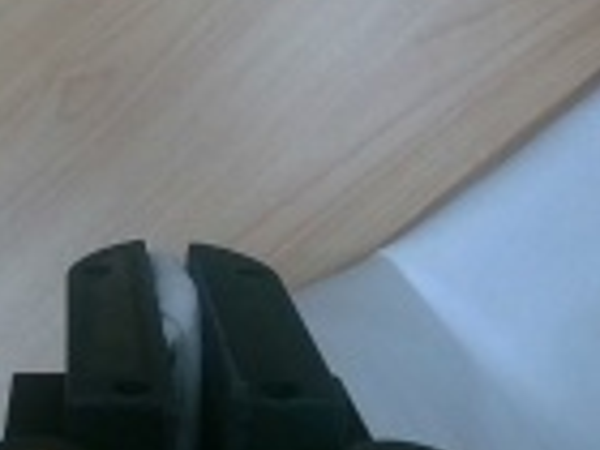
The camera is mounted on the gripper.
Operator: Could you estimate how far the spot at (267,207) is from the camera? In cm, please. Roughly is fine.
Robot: It's 26 centimeters away.
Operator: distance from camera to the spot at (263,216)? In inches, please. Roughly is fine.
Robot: Approximately 10 inches.
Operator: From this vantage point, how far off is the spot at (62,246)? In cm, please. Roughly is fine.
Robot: It's about 25 centimeters away.
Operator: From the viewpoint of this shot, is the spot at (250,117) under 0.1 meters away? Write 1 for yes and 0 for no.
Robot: 0
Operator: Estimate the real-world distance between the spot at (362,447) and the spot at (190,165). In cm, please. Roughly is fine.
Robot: About 19 centimeters apart.
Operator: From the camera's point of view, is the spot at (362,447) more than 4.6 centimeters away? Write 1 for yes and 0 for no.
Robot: 1
